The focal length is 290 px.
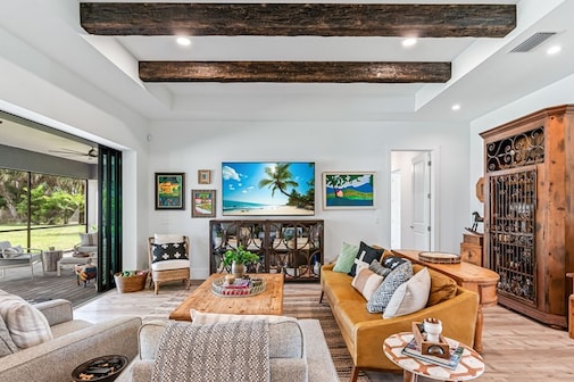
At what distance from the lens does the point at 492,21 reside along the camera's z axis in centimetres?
251

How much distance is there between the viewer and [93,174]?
7.68 metres

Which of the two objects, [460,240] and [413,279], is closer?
[413,279]

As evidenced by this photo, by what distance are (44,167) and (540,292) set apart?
8658 millimetres

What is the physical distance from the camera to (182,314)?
2.21 metres

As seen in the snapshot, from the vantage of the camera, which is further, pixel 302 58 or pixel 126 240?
pixel 126 240

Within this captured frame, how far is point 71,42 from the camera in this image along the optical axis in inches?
104

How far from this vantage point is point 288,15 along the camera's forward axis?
8.17 feet

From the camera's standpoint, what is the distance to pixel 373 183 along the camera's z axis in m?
4.96

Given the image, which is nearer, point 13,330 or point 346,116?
point 13,330

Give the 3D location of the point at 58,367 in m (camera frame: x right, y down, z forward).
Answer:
(-1.07, 0.83, 1.32)

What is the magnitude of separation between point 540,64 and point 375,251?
2.55 metres

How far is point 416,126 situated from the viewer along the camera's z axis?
16.5 ft

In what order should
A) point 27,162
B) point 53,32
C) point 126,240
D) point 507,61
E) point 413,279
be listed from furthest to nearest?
point 27,162, point 126,240, point 507,61, point 53,32, point 413,279

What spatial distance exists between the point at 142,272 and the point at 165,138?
2223 mm

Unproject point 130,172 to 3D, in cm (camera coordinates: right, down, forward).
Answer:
(-247, -28, 460)

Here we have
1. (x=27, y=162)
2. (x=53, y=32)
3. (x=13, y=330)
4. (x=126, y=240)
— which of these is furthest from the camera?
(x=27, y=162)

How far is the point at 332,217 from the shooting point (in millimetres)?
4941

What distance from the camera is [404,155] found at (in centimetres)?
639

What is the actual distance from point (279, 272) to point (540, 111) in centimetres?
382

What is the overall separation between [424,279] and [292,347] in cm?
132

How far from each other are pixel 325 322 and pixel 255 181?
8.49 feet

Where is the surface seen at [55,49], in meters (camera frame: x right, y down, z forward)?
(-2.14, -1.30, 2.75)
